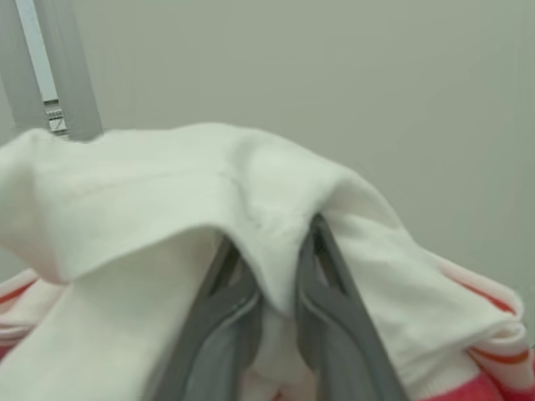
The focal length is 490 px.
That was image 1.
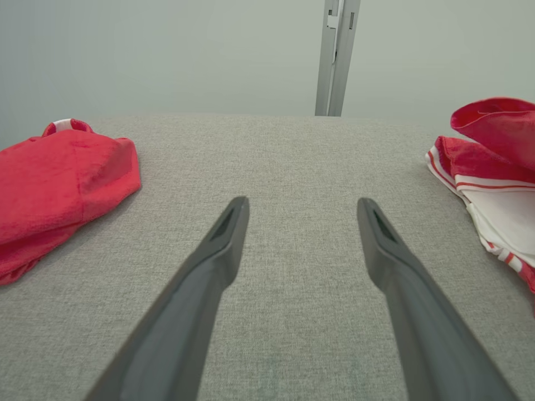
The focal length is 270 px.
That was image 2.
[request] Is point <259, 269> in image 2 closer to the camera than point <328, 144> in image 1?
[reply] Yes.
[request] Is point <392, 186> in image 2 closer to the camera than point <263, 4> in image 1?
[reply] Yes.
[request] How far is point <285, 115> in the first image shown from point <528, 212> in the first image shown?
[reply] 66.4 centimeters.
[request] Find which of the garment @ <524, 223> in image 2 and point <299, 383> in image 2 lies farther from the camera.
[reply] The garment @ <524, 223> in image 2.
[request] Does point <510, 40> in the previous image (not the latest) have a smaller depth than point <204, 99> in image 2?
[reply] No.
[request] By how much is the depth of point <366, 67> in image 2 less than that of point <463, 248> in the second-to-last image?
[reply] 25.2 centimeters.
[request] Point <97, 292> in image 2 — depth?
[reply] 19.9 centimeters.
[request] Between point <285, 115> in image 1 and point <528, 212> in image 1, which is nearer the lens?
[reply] Point <285, 115> in image 1.
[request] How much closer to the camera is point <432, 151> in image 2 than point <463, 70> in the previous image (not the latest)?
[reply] 59.0 centimeters.
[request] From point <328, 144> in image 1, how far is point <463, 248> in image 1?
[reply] 39.4 centimeters.
